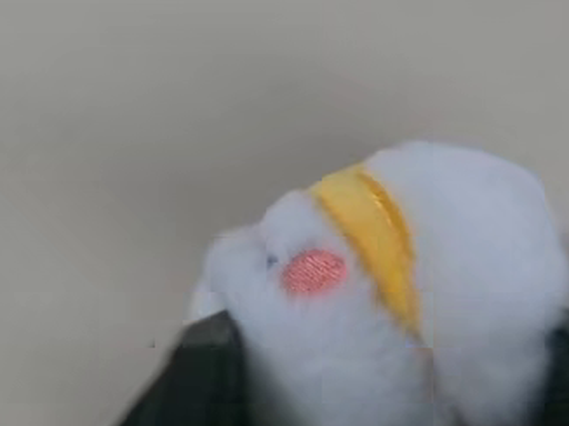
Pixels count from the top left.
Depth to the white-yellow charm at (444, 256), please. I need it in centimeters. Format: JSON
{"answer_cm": 8.4}

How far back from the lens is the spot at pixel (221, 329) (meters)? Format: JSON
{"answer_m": 0.084}

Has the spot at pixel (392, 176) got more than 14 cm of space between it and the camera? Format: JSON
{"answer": false}

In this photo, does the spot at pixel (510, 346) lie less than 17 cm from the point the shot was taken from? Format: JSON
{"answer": true}

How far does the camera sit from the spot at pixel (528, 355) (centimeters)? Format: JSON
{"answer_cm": 8.1}

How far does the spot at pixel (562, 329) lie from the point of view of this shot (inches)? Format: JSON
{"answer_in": 3.2}

